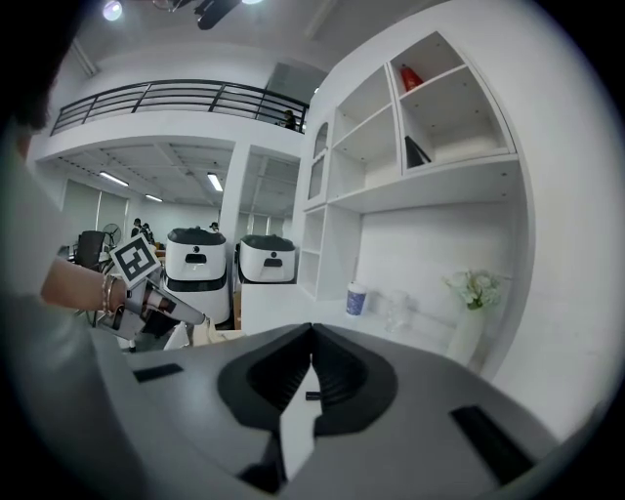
1. Say which is more distant from the camera: the spot at (x=277, y=278) or the spot at (x=345, y=153).
The spot at (x=277, y=278), by depth.
2. How far away from the viewer does the spot at (x=283, y=144) sit?
196cm or so.
3. How far away from the viewer does the spot at (x=289, y=142) sit?
Roughly 199cm.
4. How far from the camera would you say the spot at (x=279, y=264) is?
The camera is 134cm from the spot at (x=279, y=264).
5. Depth-wise, which is further back, the spot at (x=186, y=224) or the spot at (x=409, y=208)?
The spot at (x=186, y=224) is deeper.
